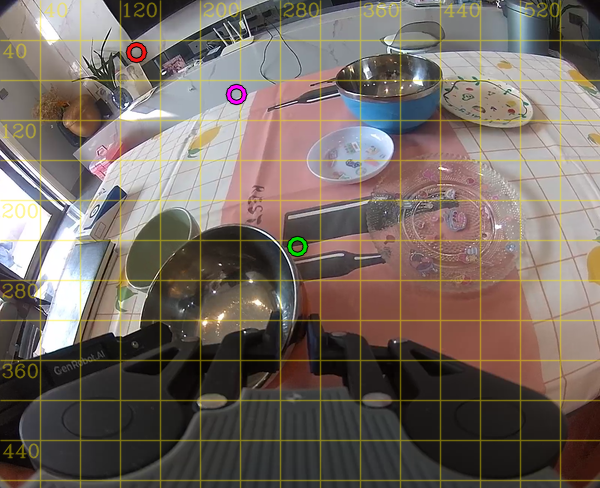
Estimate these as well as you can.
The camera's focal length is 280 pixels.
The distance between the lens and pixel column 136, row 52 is 1266 mm.
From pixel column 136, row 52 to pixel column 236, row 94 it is 832 mm.
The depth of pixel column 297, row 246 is 266 mm.
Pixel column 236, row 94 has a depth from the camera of 1379 mm.
